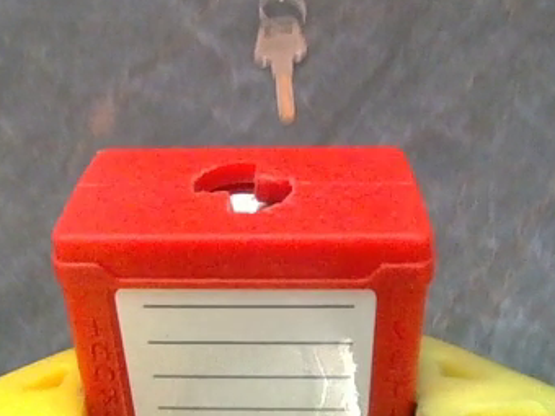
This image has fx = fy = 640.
From where the picture was taken, the spot at (x=472, y=265) is about 24.3 centimeters away.
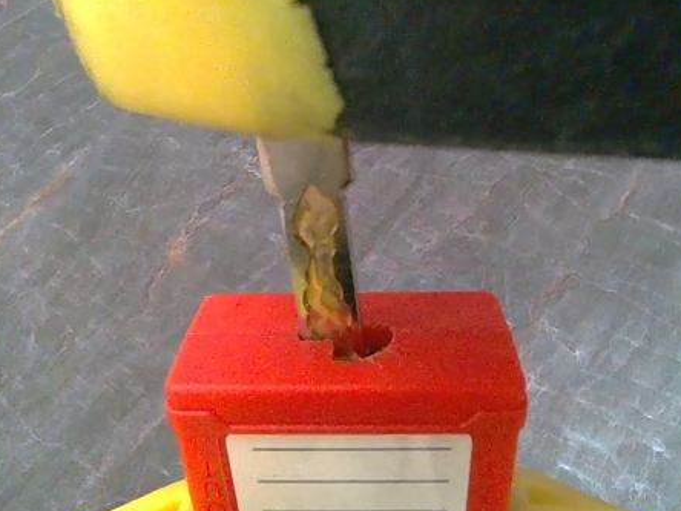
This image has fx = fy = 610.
From where the picture was taken, the spot at (x=195, y=146) is about 35.3 centimeters away.
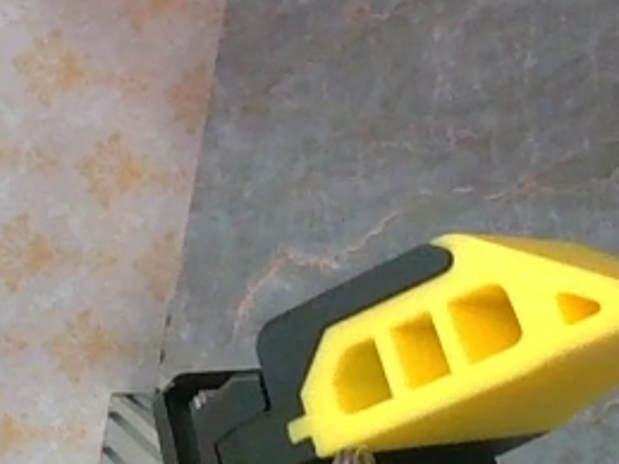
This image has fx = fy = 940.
From where the picture was taken, the spot at (x=178, y=302) is about 69.4 centimeters away.
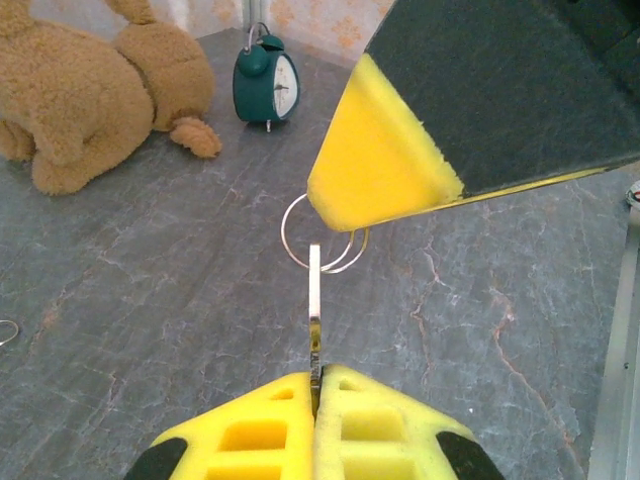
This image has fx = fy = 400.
From where the picture was taken, the spot at (x=62, y=419) is about 24.0 centimeters away.
